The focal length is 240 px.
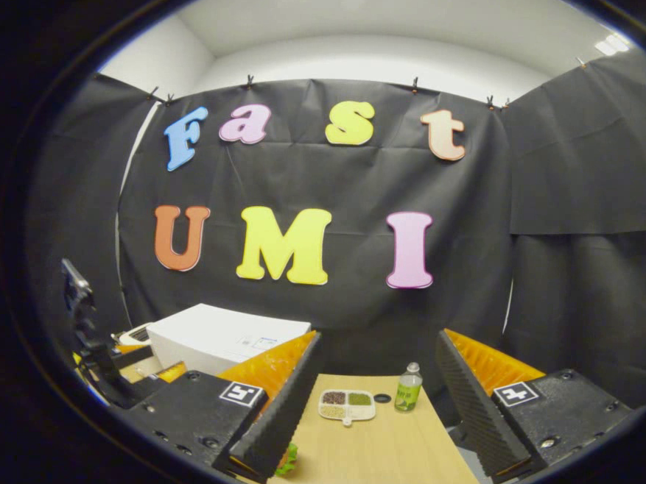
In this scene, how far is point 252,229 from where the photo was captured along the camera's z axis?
888mm

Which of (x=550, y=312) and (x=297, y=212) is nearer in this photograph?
(x=550, y=312)

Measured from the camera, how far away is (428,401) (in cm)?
48.9

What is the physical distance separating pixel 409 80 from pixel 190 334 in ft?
4.693

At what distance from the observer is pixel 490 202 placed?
766mm

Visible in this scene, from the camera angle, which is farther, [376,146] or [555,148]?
[376,146]

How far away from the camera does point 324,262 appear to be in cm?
86.9

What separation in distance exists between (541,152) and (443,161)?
1.394 feet

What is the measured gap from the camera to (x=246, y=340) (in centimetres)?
53.4

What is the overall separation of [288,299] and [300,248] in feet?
0.740

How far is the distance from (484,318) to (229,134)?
1.391 meters

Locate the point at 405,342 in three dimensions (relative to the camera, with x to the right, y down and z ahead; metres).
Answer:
(0.302, 0.448, 0.799)

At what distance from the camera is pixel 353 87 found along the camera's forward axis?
86.3cm

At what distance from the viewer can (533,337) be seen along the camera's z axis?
50.9 cm

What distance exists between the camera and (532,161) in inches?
23.02

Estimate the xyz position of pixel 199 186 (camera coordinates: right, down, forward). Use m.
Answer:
(-0.540, -0.261, 0.889)

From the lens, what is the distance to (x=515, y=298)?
0.666 m

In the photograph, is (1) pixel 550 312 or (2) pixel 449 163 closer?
(1) pixel 550 312

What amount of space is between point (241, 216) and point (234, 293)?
341 millimetres

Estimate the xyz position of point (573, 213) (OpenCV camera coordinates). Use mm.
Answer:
(737, -103, 397)

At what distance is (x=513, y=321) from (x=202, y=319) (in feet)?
3.667
